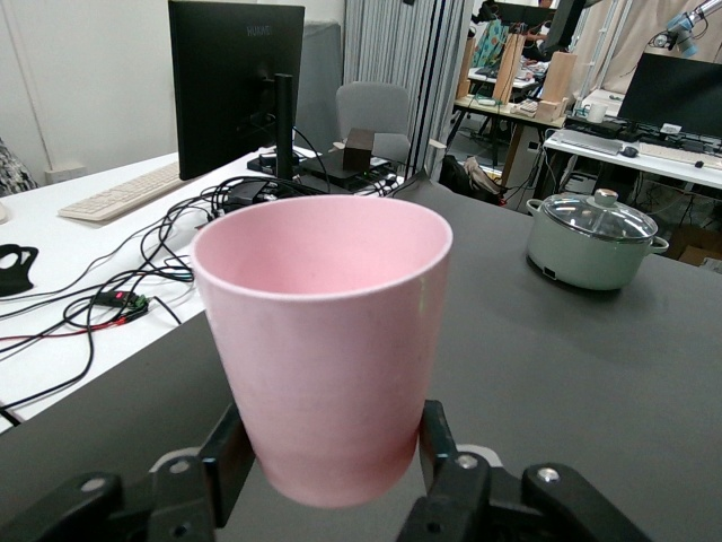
Operator: how wide the pink cup at pixel (299,311) is? (in inches) Leave out the unit.
Robot: 2.2
Operator: how long is the pink cup at pixel (299,311) actually, not in the image
(in inches) Leave out the unit.
Robot: 3.8
Operator: What's the depth to the pink cup at pixel (299,311)? (in inches) Leave out the unit.
Robot: 3.5
